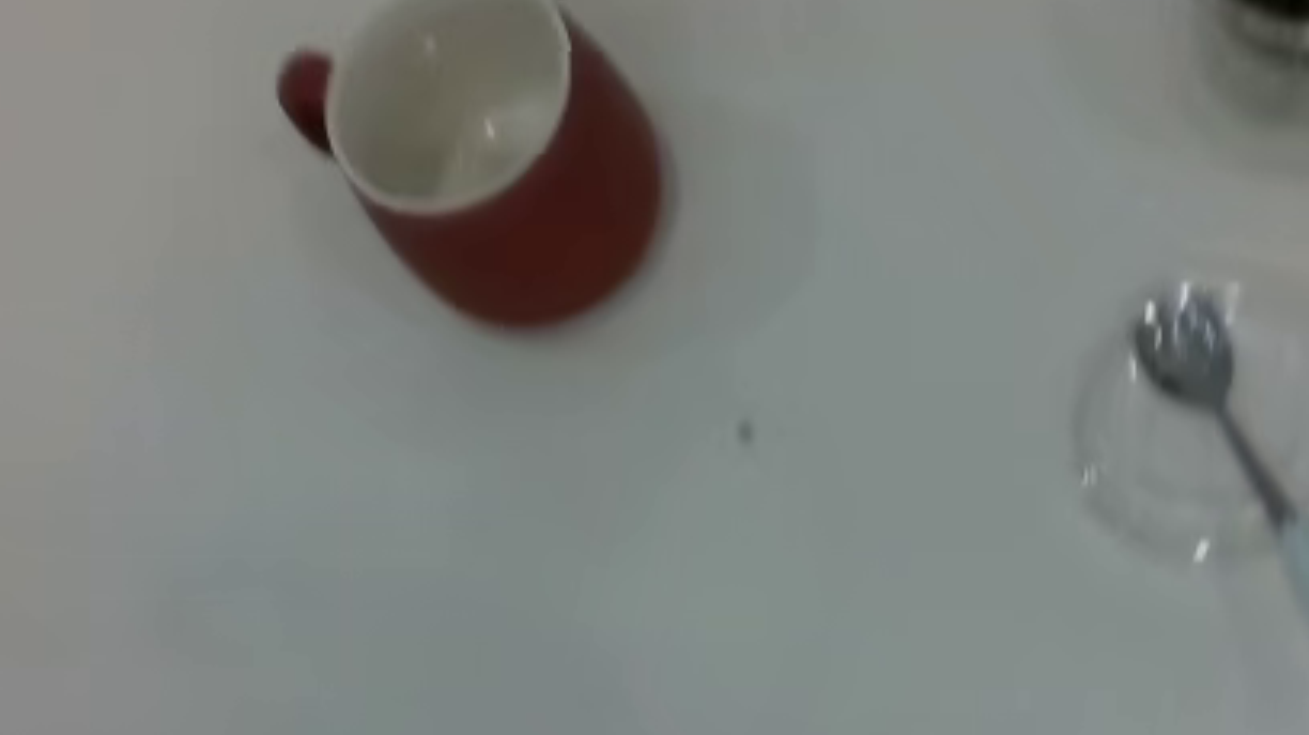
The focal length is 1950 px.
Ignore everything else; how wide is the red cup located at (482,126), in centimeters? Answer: 10.9
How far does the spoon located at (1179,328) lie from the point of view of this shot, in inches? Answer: 23.3
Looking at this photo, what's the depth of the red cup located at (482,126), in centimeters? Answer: 62.0
